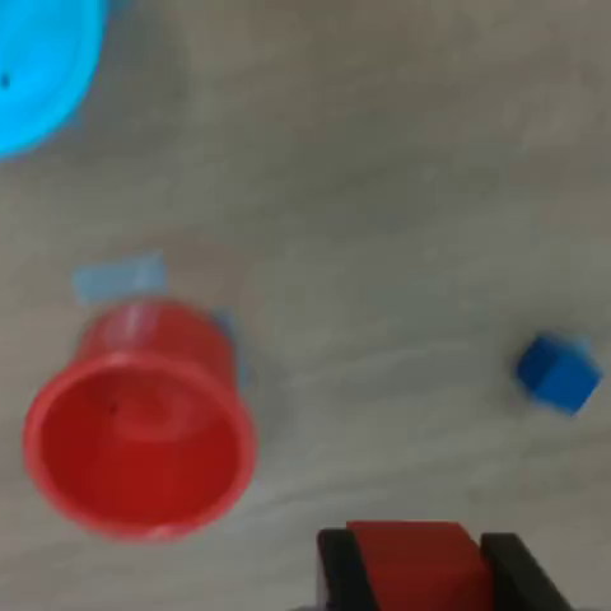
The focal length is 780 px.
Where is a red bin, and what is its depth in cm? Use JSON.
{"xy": [141, 439], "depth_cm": 39.7}
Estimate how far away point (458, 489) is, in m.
0.425
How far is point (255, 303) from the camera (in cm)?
37.3
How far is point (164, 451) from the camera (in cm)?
39.1
